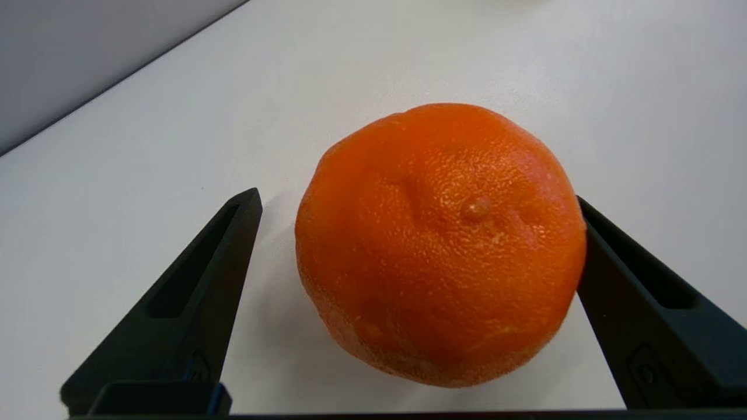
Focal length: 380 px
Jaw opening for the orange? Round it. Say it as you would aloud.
Seven centimetres.
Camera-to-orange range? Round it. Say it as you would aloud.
Seven centimetres.
